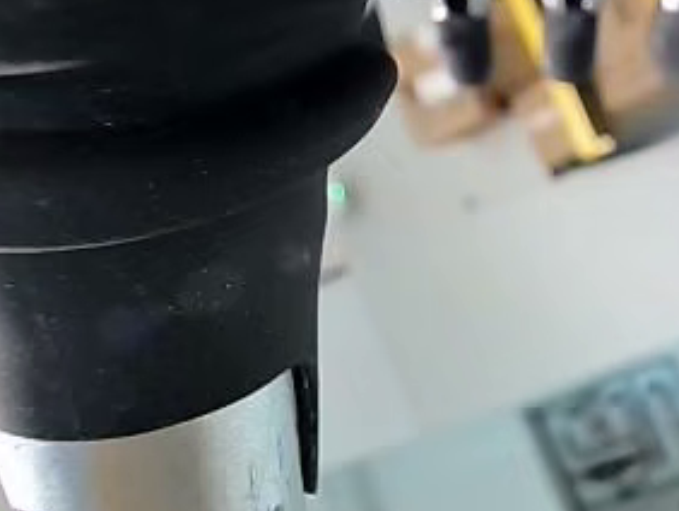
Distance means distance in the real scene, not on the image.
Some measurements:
Prompt: How far is pixel (186, 186) away from pixel (311, 206)?
Response: approximately 2 centimeters

Prompt: How far is pixel (278, 169) away from pixel (10, 396)?
Response: approximately 4 centimeters

Prompt: How far is pixel (203, 401) away from pixel (234, 314)?
Response: approximately 1 centimeter

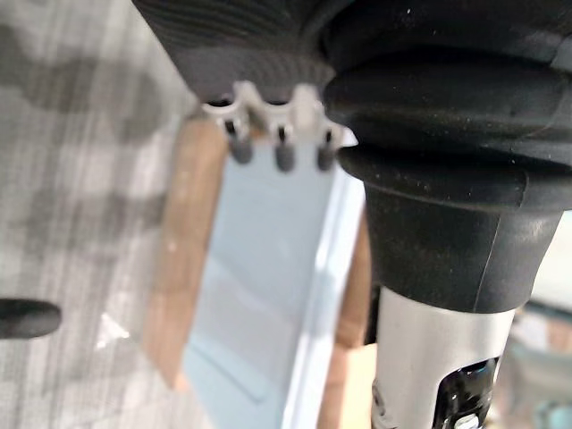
Prompt: How far is pixel (17, 371) away from pixel (156, 209)?
Response: approximately 36 centimeters

Prompt: How far is pixel (285, 24) away from pixel (12, 355)?
Response: approximately 67 centimeters

Prompt: How far is pixel (68, 133) away from pixel (72, 50)?
Response: approximately 13 centimeters

